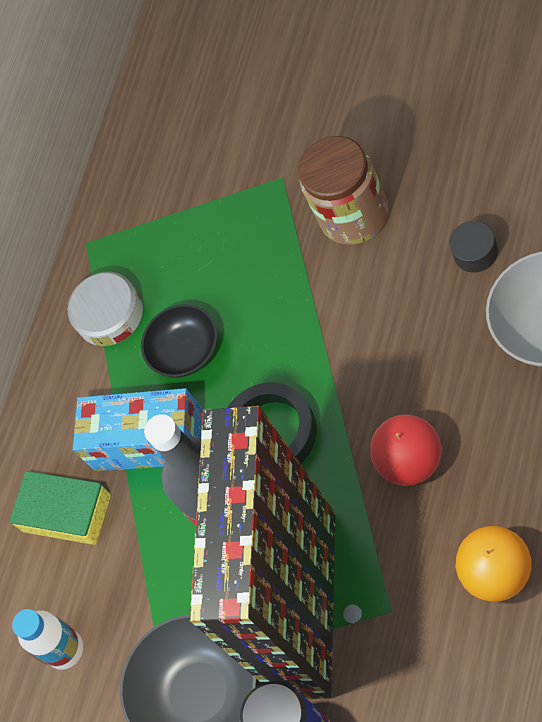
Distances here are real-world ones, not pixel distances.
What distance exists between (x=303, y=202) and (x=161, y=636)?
1.794 ft

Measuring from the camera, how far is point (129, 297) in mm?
1898

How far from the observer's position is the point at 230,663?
5.600 feet

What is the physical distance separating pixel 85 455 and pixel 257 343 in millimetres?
236

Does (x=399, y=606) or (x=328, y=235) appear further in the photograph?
(x=328, y=235)

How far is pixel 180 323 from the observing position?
1.897 meters

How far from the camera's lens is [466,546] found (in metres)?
1.634

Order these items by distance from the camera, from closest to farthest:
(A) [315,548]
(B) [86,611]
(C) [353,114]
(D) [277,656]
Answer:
(D) [277,656]
(A) [315,548]
(B) [86,611]
(C) [353,114]

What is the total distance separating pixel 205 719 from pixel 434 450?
36.8cm

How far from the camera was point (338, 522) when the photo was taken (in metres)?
1.749

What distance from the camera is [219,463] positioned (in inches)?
58.16

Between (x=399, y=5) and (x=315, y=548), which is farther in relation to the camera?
(x=399, y=5)

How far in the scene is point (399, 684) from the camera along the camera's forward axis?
165.9 centimetres

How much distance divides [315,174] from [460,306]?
8.59 inches

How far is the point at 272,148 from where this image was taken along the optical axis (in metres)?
1.975

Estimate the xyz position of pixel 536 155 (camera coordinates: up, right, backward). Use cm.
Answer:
(23.6, 30.5, -187.2)

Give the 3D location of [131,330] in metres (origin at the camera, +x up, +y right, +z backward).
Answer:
(0.036, -0.163, -1.908)
